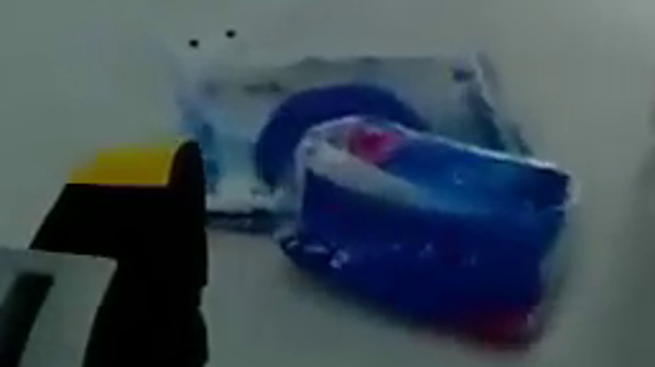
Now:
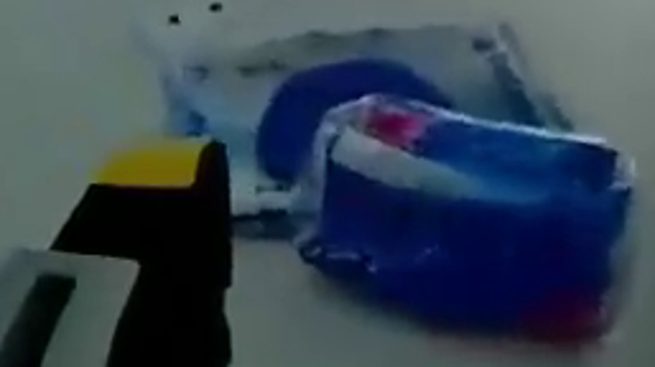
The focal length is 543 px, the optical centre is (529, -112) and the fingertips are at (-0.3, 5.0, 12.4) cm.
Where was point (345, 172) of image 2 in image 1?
[321, 180]
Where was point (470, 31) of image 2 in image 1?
[449, 62]
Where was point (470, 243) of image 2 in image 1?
[421, 248]
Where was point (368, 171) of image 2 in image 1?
[339, 181]
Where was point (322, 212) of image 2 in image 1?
[301, 213]
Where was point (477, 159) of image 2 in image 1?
[435, 175]
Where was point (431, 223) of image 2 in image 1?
[390, 228]
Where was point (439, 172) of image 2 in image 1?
[397, 183]
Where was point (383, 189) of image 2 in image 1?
[352, 197]
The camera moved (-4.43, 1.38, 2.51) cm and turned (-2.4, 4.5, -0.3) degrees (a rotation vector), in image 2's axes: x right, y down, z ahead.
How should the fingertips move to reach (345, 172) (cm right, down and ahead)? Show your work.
Same point in image 1: (321, 180)
Lens distortion: too large to triangulate
Depth ≈ 20.2 cm
Right of the camera ≈ -7.9 cm
Down from the camera ≈ 12.3 cm
From the fingertips = (right, down, depth) − fingertips = (-7.9, 12.3, 20.2) − (-0.3, 5.0, 12.4) = (-7.6, 7.3, 7.8) cm
Between the fingers? no
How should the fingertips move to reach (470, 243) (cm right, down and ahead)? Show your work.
Same point in image 1: (421, 248)
Lens distortion: too large to triangulate
Depth ≈ 19.0 cm
Right of the camera ≈ -2.4 cm
Down from the camera ≈ 14.8 cm
From the fingertips = (right, down, depth) − fingertips = (-2.4, 14.8, 19.0) − (-0.3, 5.0, 12.4) = (-2.1, 9.8, 6.6) cm
Between the fingers? no
